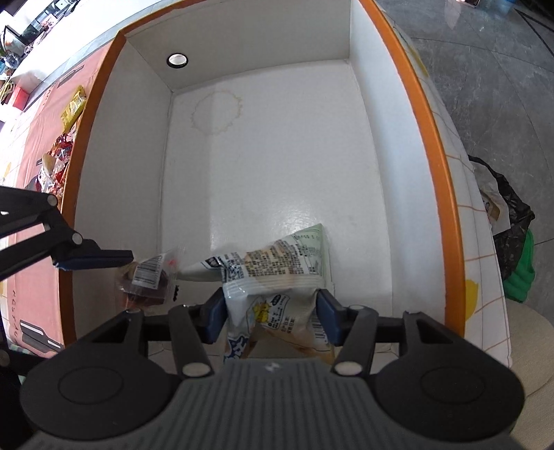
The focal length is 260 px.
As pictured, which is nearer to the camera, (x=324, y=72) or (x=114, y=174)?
(x=114, y=174)

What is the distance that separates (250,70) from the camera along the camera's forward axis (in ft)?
0.790

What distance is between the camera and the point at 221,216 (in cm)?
22.9

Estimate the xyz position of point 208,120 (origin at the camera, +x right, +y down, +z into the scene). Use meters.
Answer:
(-0.068, -0.117, 0.247)

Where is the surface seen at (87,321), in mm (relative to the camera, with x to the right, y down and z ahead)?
(-125, 60, 134)

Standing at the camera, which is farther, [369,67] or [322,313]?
[369,67]

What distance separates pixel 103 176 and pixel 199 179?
0.095 meters

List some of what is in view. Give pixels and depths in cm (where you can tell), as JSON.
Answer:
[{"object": "clear-wrapped cake", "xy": [149, 280]}, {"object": "box", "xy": [426, 114], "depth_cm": 9.9}, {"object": "white snack packet", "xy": [273, 277], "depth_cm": 13.3}]

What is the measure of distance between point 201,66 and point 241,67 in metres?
0.043

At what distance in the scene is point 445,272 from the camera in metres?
0.098

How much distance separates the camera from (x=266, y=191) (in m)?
0.225

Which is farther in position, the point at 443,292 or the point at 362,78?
the point at 362,78

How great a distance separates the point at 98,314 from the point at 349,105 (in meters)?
0.275

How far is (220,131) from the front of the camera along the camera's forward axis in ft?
0.793

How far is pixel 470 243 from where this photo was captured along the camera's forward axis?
7.42 inches

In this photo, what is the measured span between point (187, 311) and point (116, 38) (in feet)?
0.795

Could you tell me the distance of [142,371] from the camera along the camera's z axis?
5.0 cm

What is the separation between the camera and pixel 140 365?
0.052 meters
